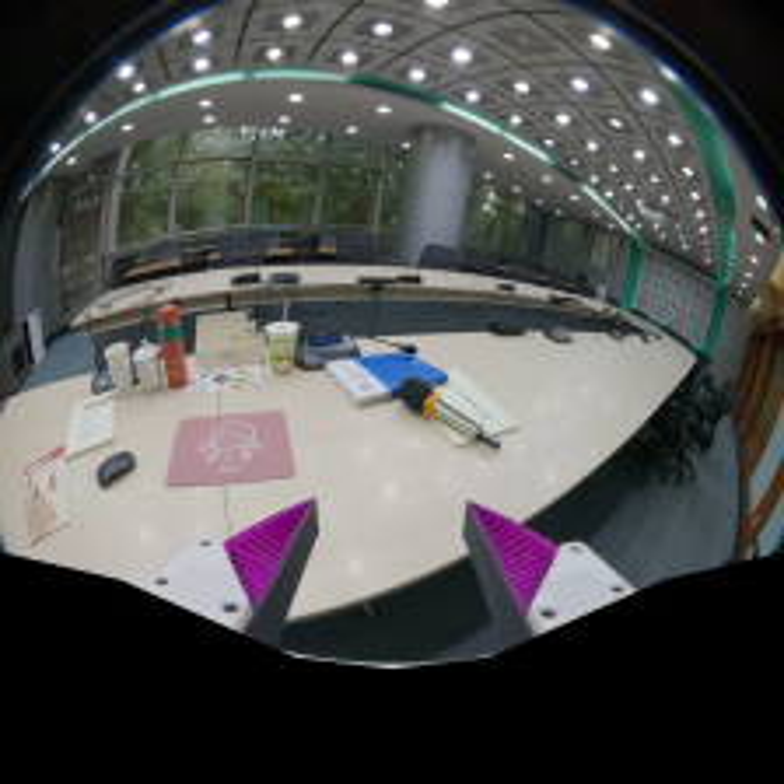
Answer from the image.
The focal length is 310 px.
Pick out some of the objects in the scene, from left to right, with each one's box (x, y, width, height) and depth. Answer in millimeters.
1. white bottle: [133, 340, 28, 52], 595 mm
2. black office chair: [154, 242, 28, 20], 3115 mm
3. red bottle: [158, 304, 31, 84], 605 mm
4. pink mouse pad: [168, 413, 126, 73], 553 mm
5. white paper cup: [266, 322, 35, 52], 750 mm
6. black office chair: [294, 234, 28, 28], 2940 mm
7. white book: [326, 360, 66, 46], 768 mm
8. black office chair: [336, 231, 42, 35], 3366 mm
9. blue folder: [354, 354, 94, 42], 875 mm
10. black microphone: [399, 378, 101, 70], 707 mm
11. black office chair: [416, 245, 42, 25], 3750 mm
12. black office chair: [455, 248, 39, 28], 4276 mm

